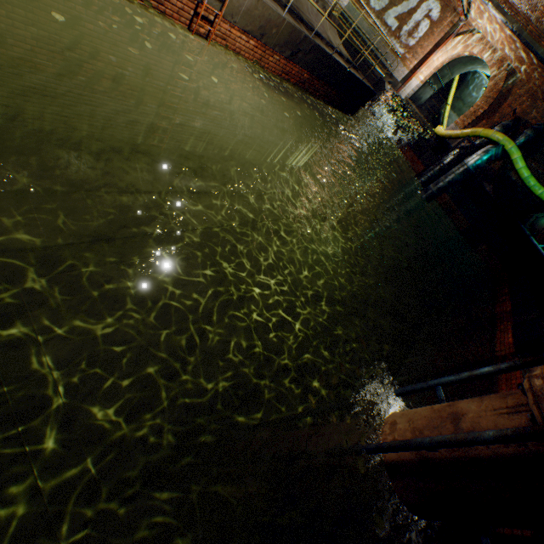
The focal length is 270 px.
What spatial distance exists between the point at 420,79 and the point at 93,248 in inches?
763

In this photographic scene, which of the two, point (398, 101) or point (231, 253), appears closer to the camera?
point (231, 253)

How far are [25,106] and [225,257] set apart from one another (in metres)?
5.52

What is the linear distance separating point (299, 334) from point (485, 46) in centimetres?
1756

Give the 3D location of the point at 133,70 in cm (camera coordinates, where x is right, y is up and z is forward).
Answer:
(-297, 431, 581)

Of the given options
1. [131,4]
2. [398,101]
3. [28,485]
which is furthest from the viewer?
[398,101]

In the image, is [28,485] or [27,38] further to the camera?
[27,38]

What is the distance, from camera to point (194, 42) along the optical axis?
5.96 meters

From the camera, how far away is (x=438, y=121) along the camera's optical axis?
23891 millimetres

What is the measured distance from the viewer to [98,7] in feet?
15.3

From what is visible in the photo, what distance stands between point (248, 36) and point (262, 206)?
5480 mm

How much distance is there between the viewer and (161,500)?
4680 millimetres

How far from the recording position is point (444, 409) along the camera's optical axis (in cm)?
282

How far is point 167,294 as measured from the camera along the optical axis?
23.0ft

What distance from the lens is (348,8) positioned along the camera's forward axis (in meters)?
17.5

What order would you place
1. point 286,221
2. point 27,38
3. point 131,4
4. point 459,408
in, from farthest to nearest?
1. point 286,221
2. point 131,4
3. point 27,38
4. point 459,408

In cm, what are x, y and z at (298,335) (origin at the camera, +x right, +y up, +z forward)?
(89, -209, 899)

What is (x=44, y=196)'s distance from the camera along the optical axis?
588 cm

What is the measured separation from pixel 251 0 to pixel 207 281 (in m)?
6.53

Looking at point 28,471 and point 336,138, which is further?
point 336,138

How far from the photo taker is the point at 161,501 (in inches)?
184

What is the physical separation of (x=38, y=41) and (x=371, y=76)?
1615 cm

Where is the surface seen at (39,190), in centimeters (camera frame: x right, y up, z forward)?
(-495, 173, 579)
